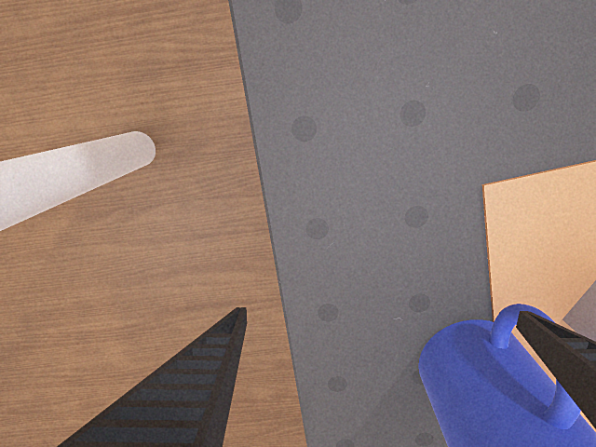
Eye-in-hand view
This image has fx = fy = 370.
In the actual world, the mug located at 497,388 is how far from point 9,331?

Approximately 1441 mm

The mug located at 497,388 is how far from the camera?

Approximately 186 mm

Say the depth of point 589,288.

Approximately 227 mm

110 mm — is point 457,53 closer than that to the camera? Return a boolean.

False

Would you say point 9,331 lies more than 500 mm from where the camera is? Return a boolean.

True

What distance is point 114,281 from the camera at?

Approximately 1103 mm

